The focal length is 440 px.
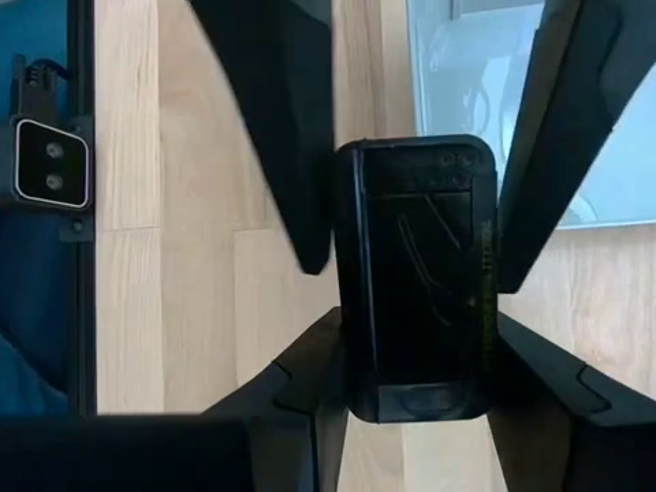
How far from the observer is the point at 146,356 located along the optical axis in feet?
0.901

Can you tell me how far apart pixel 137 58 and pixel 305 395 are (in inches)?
11.30

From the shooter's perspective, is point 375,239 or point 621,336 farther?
point 621,336

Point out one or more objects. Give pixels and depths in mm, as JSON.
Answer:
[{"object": "black pepper tin", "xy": [412, 295], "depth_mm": 83}]

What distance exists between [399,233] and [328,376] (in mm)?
29

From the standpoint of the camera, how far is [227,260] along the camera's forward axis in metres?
0.266

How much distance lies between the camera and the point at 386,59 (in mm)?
251

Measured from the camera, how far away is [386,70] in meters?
0.250

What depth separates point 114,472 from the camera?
0.039 m

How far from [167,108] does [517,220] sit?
255 mm

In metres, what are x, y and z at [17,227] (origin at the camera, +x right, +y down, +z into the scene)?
(-0.393, -0.023, 0.602)

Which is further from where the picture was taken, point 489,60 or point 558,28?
point 489,60

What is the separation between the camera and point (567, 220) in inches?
8.72

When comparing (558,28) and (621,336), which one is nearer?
(558,28)

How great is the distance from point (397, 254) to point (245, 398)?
0.121ft

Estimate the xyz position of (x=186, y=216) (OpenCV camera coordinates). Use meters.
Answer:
(-0.083, -0.018, 0.274)

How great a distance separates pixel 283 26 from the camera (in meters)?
0.073

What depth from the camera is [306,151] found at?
82 mm
